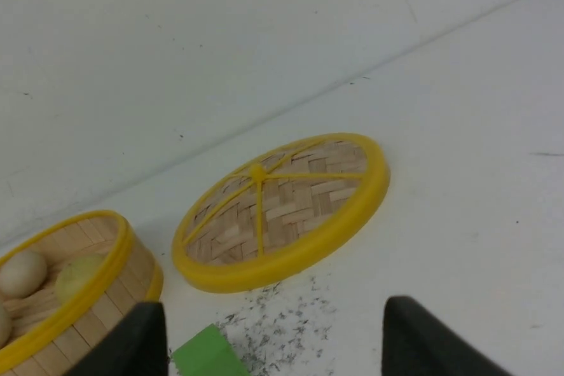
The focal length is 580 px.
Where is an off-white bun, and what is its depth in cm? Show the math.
Pixel: (23, 273)
Edge pixels: (7, 260), (36, 289)
Apparent span = √((36 - 7)² + (289 - 260)²) = 41 px
Actual span ≈ 4.2 cm
Distance = focal length · actual span / apparent span = 580 · 4.2 / 41 = 59.4 cm
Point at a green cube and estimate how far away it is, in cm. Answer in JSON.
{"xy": [215, 373], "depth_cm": 36.7}
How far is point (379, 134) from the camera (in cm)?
59.9
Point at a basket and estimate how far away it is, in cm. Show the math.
Pixel: (314, 186)
Edge pixels: (176, 265), (385, 161)
Apparent span = √((385 - 176)² + (265 - 161)²) = 233 px
Actual span ≈ 21.2 cm
Distance = focal length · actual span / apparent span = 580 · 21.2 / 233 = 52.8 cm
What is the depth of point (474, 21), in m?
0.738
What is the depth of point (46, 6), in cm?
73.7
